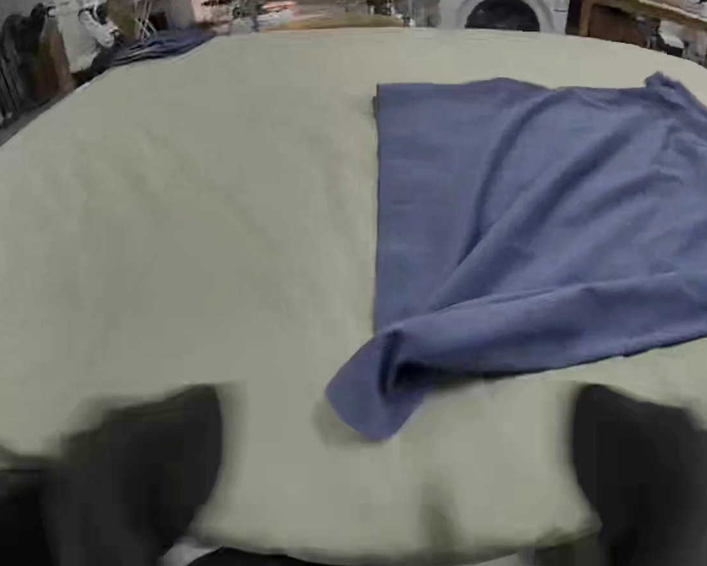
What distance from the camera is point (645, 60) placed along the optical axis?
27.42 inches

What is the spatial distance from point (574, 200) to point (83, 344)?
15.99 inches

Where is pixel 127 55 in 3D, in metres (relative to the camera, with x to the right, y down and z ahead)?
(-0.655, -0.591, 0.768)

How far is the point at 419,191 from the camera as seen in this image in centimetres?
30.2

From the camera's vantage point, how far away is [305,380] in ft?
0.671

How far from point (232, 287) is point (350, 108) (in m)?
0.309

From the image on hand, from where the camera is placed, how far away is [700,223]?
0.242m

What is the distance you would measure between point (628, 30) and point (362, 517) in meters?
2.429

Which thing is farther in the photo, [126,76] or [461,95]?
[126,76]

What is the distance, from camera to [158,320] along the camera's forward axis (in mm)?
234

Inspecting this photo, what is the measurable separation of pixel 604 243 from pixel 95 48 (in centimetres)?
408.2

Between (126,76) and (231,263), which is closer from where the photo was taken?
(231,263)

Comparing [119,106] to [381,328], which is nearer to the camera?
[381,328]

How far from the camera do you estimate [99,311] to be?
24.0 centimetres

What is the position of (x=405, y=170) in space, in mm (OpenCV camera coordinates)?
(47, -103, 324)

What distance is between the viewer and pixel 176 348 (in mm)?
220

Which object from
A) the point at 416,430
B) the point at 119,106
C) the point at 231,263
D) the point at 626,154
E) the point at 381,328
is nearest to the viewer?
the point at 416,430

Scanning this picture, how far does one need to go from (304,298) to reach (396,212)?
10.5 centimetres

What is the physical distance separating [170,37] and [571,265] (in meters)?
1.144

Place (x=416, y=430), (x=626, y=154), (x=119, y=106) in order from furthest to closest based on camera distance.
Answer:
(x=119, y=106), (x=626, y=154), (x=416, y=430)

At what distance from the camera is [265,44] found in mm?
767

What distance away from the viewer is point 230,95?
1.657ft

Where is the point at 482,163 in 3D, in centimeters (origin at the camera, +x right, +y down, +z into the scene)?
(12.0, -10.9, 31.3)
